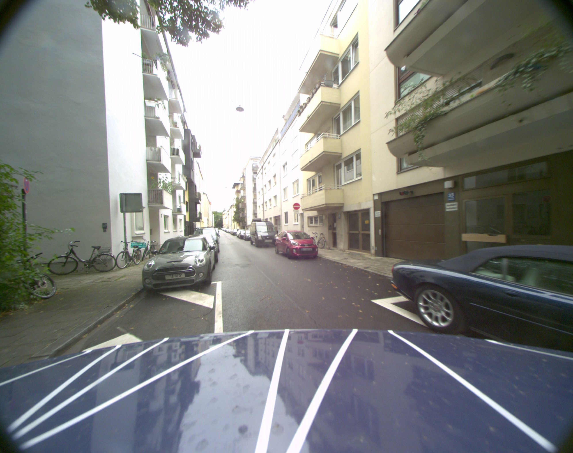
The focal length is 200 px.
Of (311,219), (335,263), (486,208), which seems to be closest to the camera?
(486,208)

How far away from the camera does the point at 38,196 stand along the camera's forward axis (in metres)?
7.02

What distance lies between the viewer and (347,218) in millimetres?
11622

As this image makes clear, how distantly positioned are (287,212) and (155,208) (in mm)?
13549

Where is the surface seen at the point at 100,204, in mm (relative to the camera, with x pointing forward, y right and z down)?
(7724, -7187, -924)

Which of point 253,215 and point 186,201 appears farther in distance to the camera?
point 253,215

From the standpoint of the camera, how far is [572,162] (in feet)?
13.0

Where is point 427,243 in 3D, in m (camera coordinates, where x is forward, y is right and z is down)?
(7.11, 4.95, 0.52)

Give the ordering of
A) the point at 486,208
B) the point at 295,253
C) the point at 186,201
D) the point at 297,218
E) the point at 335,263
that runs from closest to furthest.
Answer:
1. the point at 486,208
2. the point at 335,263
3. the point at 295,253
4. the point at 297,218
5. the point at 186,201

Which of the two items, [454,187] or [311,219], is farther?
[311,219]

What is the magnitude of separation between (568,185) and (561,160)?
53 centimetres

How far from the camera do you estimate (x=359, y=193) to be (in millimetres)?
10101

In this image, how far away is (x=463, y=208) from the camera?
19.0ft

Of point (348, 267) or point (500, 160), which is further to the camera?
point (348, 267)

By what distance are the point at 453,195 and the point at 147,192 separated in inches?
584

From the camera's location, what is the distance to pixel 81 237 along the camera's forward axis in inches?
295

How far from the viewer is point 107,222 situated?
780 centimetres

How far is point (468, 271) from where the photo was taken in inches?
107

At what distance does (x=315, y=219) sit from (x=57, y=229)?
1463cm

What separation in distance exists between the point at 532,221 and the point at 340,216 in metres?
7.27

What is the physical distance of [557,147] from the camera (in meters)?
4.09

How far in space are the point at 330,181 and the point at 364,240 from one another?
4.47 meters

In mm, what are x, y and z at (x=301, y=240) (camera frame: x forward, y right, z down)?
(12287, 836, 719)
